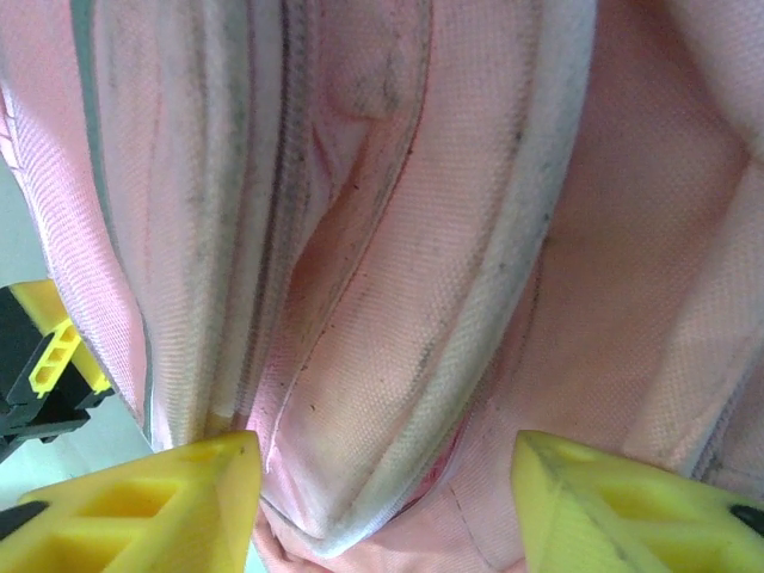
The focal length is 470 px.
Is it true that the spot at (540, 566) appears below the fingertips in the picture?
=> yes
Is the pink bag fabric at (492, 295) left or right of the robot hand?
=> right
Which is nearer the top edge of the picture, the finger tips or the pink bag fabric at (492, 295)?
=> the pink bag fabric at (492, 295)
